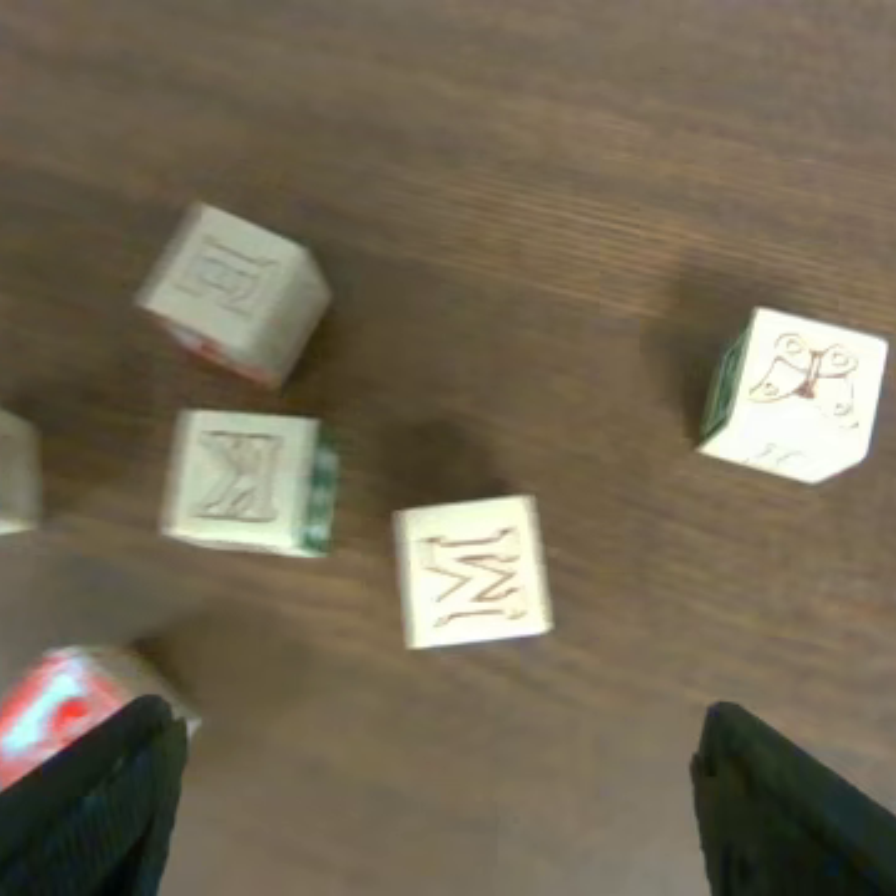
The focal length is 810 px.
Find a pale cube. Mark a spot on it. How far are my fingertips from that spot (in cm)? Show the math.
Where the fingertips would meet: pixel (431, 742), depth ≈ 9.5 cm
Pale cube: pixel (255, 464), depth ≈ 18.6 cm
Ahead = object depth - fingertip depth = 18.6 - 9.5 = 9.1 cm
Right of the fingertips ≈ -4.1 cm
Down from the fingertips ≈ -3.1 cm
Straight-line distance = sqrt(ahead^2 + right^2 + down^2) = sqrt(9.1^2 + (-4.1)^2 + (-3.1)^2) = 10.5 cm
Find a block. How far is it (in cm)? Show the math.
Pixel: (471, 563)
Edge pixels: (401, 581), (542, 563)
Size in pixels = sqrt((542 - 401)^2 + (581 - 563)^2) = 142 px
Physical size ≈ 3.1 cm
Depth = focal length * physical size / size in pixels = 810 * 3.1 / 142 = 17.7 cm
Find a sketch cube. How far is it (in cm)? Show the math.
Pixel: (237, 294)
Edge pixels: (166, 254), (310, 334)
Size in pixels = sqrt((310 - 166)^2 + (334 - 254)^2) = 165 px
Physical size ≈ 4.1 cm
Depth = focal length * physical size / size in pixels = 810 * 4.1 / 165 = 20.1 cm
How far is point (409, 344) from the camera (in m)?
0.224
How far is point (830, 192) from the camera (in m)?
0.229
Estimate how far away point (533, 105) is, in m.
0.240
